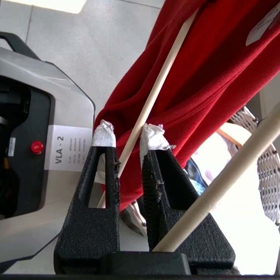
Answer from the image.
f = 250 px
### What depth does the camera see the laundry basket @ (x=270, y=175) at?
60 cm.

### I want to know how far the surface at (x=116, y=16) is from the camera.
100 cm.

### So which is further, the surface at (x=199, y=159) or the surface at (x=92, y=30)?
The surface at (x=92, y=30).

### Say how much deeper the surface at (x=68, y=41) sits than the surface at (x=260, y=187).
28 cm.

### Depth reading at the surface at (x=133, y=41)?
99 cm.

